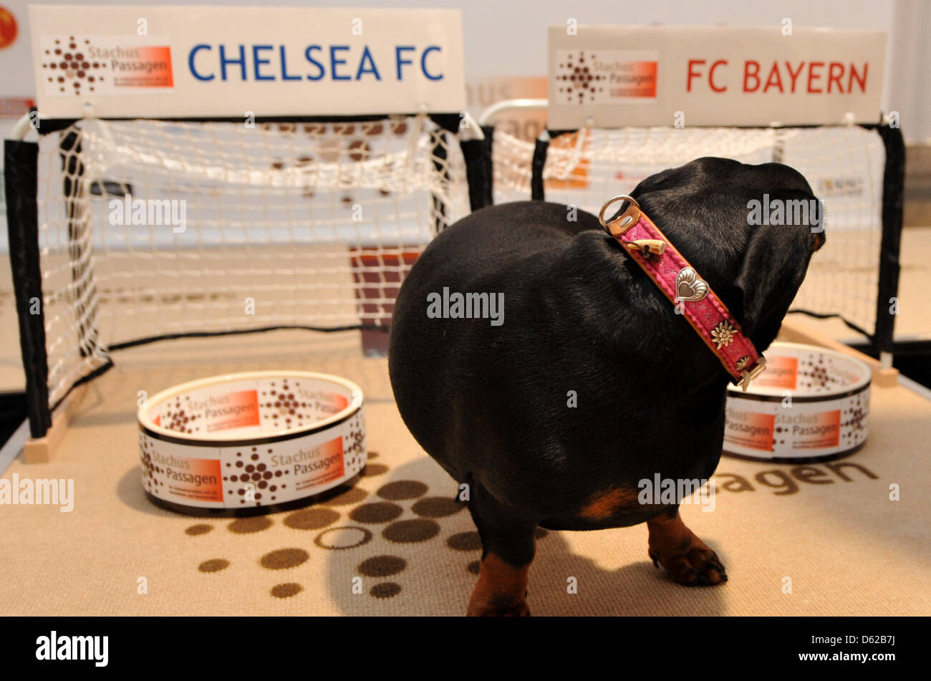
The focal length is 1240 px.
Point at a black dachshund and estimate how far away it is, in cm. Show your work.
Position in the image: (586, 363)
Edge pixels: (464, 493), (769, 165)
Apparent size = √((769 - 464)² + (493 - 165)²) = 448 px
Real size ≈ 27.0 cm
Distance from the camera = focal length × real size / apparent size = 1240 × 27.0 / 448 = 74.7 cm
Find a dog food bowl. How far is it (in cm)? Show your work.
Position in the image: (250, 442)
Edge pixels: (142, 459), (363, 425)
Apparent size = √((363 - 142)² + (459 - 425)²) = 224 px
Real size ≈ 18.5 cm
Distance from the camera = focal length × real size / apparent size = 1240 × 18.5 / 224 = 102.4 cm
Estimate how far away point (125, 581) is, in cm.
92.3
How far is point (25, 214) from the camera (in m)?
1.086
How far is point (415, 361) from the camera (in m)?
0.824
